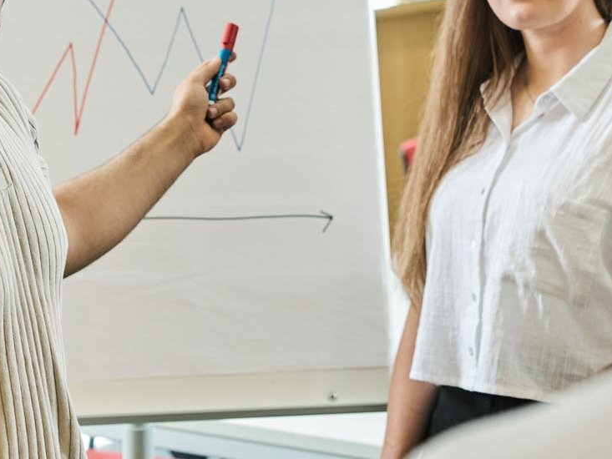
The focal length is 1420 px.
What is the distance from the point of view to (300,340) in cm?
235

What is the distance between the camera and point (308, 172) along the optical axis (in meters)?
2.37

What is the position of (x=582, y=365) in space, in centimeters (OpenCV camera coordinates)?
(41, 20, 215)

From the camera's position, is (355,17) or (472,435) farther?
(355,17)

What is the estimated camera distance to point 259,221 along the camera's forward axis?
2351 millimetres

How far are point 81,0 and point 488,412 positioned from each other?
0.93m

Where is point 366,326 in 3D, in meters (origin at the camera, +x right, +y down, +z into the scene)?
(0.10, 0.16, 2.38)

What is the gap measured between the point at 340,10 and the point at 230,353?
602mm

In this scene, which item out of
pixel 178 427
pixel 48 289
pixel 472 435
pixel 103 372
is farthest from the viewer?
pixel 178 427

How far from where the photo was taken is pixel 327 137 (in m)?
2.37

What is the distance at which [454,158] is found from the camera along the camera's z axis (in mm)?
2375

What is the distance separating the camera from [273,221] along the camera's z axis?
235cm

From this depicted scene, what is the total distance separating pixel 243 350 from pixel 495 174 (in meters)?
0.49

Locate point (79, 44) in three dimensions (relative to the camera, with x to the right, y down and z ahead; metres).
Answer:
(-0.37, -0.30, 2.31)

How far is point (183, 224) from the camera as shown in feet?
7.65

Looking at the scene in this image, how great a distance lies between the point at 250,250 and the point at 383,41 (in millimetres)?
4125

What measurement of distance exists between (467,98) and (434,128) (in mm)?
74

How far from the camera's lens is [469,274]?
88.7 inches

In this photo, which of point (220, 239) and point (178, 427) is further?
point (178, 427)

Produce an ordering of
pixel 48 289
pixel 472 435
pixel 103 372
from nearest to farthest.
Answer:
1. pixel 472 435
2. pixel 48 289
3. pixel 103 372

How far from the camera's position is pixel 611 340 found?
2.15 m

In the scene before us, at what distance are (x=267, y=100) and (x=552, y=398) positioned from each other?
2.18ft

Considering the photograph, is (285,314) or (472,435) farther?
(285,314)
